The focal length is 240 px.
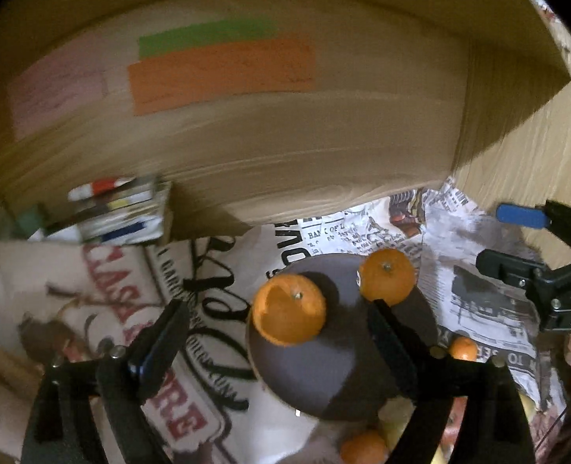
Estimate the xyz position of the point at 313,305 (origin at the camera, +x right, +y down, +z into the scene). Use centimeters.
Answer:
(2.4, 6.2, 19.7)

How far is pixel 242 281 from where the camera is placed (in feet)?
0.958

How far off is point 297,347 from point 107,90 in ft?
1.079

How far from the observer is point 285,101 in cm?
24.9

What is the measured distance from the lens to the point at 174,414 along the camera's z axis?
0.155m

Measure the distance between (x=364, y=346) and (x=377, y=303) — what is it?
13.7 cm

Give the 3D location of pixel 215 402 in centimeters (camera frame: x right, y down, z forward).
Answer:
(-6.2, 15.3, 17.1)

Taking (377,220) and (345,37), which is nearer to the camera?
(345,37)

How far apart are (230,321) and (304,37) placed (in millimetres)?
326

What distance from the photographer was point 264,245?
321 millimetres

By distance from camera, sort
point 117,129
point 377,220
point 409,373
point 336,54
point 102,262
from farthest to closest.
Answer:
1. point 377,220
2. point 336,54
3. point 117,129
4. point 102,262
5. point 409,373

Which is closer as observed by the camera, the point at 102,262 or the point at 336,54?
the point at 102,262

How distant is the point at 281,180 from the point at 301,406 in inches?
10.19

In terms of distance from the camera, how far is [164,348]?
0.252 ft

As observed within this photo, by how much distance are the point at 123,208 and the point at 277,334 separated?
184 millimetres

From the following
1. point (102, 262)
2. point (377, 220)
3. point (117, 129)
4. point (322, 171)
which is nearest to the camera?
point (102, 262)

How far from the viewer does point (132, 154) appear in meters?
0.223

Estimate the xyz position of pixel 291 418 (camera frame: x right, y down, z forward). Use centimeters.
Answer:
(0.6, 15.9, 16.1)

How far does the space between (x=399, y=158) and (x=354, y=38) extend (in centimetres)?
20.3

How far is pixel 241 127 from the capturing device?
253 millimetres

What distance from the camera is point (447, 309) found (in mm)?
236

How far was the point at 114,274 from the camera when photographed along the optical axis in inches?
6.32

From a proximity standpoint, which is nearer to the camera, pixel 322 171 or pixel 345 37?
pixel 345 37
